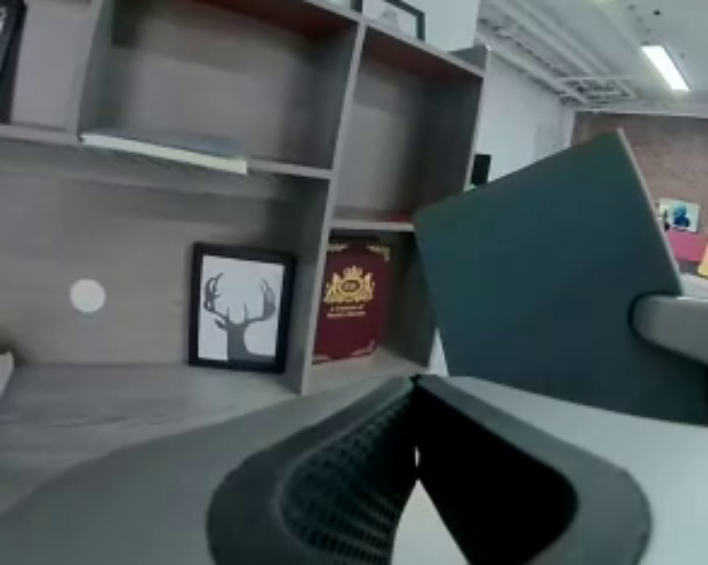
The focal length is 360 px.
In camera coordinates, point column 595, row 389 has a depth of 18.1 centimeters.
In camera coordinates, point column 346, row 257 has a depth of 62.3 centimeters.
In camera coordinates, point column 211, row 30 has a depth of 42.7 centimeters.
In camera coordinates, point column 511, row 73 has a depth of 364.0 centimeters.
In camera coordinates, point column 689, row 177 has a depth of 328.0 centimeters.
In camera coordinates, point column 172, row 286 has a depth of 54.8 centimeters.
